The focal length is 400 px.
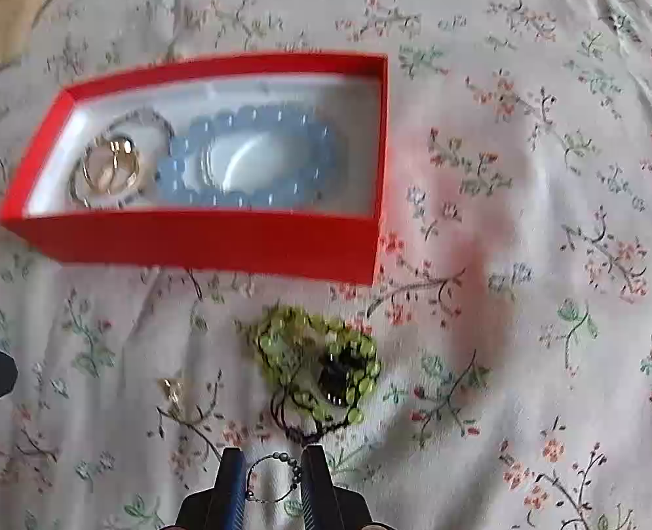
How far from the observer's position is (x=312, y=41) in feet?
0.82

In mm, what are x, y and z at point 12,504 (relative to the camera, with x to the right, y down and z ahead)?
(-167, 119, 138)

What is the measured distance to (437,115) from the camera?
214mm

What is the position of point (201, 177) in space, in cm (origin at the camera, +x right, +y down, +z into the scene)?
(-5.3, -4.0, 17.0)

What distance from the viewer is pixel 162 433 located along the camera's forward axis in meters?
0.16

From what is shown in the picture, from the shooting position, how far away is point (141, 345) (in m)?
0.17

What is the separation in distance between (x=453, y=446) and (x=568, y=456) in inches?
2.13

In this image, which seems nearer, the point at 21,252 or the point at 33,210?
the point at 33,210

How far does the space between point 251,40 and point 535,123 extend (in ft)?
0.63

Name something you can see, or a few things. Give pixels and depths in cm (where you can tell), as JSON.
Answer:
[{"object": "red cardboard box", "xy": [207, 239], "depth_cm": 15.7}, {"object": "thin beaded ring", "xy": [272, 479]}]

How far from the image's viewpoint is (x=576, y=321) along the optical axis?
155mm

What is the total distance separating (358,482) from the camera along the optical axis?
14.2 cm

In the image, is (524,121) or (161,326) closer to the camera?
(161,326)

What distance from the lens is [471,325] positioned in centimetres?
16.3

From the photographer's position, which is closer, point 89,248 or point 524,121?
point 89,248

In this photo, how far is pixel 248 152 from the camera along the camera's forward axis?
176 millimetres

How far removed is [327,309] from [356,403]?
0.04 meters

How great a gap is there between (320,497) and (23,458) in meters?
0.18
